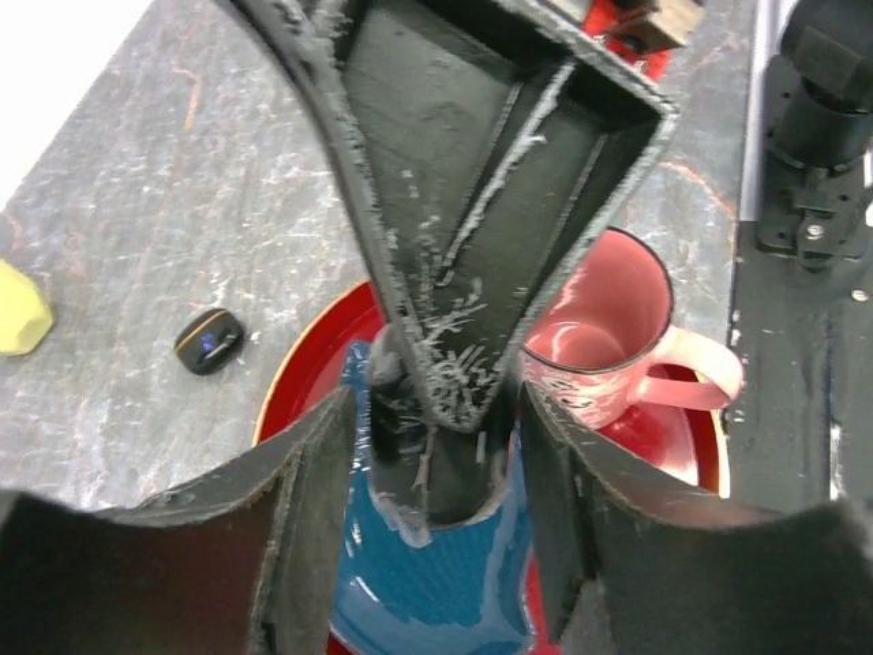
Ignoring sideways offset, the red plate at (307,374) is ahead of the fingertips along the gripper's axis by 0.149 m.
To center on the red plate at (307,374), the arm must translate left.
